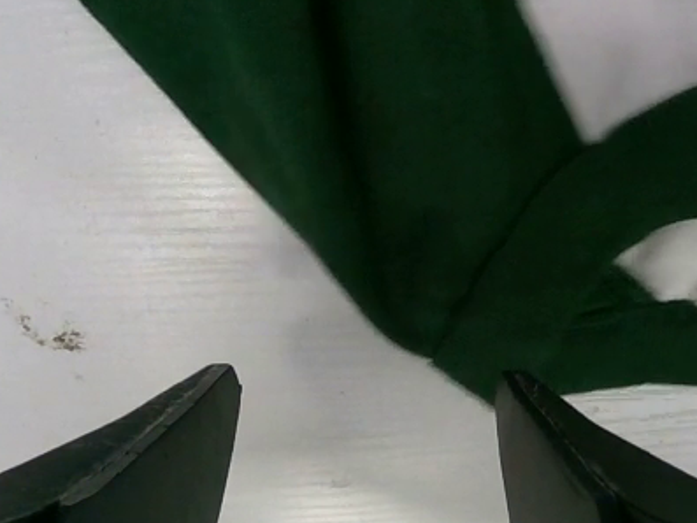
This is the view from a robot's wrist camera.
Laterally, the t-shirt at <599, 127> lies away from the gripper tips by 51 millimeters to the right.
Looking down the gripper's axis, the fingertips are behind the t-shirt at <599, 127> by 42 millimeters.
